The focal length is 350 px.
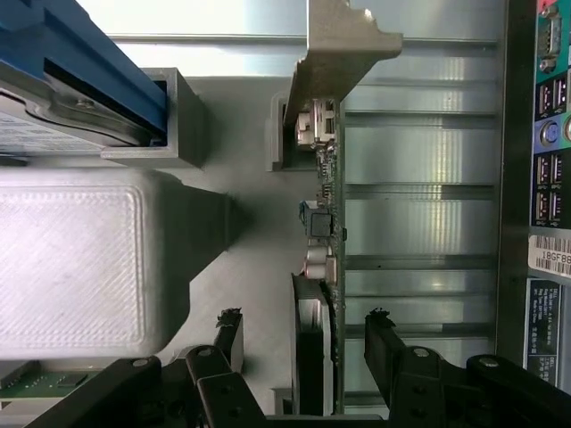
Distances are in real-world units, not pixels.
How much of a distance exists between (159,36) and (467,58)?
16.8cm

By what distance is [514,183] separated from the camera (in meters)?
0.179

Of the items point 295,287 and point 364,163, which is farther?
point 364,163

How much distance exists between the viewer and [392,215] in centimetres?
19.4

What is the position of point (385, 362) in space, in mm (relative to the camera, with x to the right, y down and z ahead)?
(33, 47, 114)

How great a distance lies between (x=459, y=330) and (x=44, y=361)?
9.02 inches

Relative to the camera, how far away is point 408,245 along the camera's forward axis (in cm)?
19.5

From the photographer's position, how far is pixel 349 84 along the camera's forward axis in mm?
91

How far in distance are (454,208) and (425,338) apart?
7.5cm

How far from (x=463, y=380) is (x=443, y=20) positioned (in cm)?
18.2

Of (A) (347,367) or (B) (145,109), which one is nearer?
(B) (145,109)

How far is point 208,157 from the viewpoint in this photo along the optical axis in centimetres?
18.7

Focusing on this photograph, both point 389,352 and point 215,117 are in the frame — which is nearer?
point 389,352

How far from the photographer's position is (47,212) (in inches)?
1.89

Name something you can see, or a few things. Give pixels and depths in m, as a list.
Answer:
- gpu (326, 215): 0.116 m

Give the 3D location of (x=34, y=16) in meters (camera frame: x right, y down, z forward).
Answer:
(-0.048, -0.039, 0.067)

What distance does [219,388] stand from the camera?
8.2 cm

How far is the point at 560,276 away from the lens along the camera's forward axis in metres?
0.160
